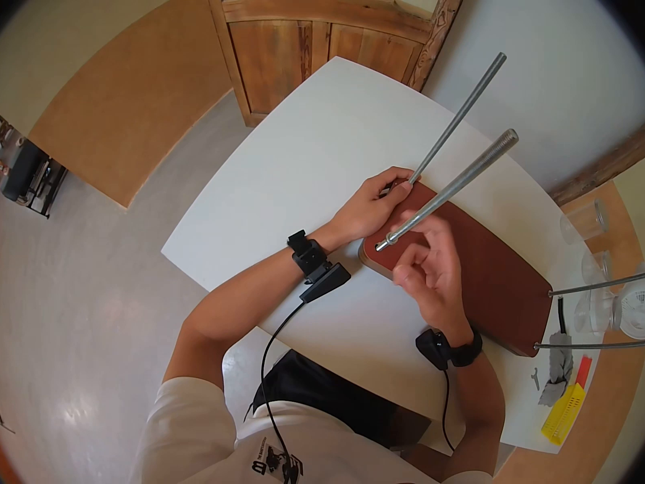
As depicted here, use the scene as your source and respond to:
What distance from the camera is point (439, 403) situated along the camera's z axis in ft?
1.099

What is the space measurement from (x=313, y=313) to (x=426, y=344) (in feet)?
0.549

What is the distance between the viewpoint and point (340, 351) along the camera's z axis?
0.334 meters

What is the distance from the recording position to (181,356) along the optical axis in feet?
0.755

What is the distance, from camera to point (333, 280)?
0.326 m

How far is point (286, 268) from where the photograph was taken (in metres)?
0.311

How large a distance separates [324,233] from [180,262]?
9.42 inches

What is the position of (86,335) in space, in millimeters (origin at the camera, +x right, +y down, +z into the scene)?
(-1413, 540, 894)

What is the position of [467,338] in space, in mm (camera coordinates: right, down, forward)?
(184, 117, 256)

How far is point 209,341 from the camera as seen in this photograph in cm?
26.3

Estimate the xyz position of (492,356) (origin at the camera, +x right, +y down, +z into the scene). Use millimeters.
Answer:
(319, 206, 344)

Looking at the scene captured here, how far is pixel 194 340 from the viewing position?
0.815 ft

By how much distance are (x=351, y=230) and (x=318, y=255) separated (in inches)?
1.99

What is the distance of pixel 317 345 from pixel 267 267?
0.134 m

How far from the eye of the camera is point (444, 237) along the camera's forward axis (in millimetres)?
239

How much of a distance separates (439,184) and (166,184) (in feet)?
4.609

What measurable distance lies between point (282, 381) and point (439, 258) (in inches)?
16.87

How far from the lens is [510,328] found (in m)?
0.303
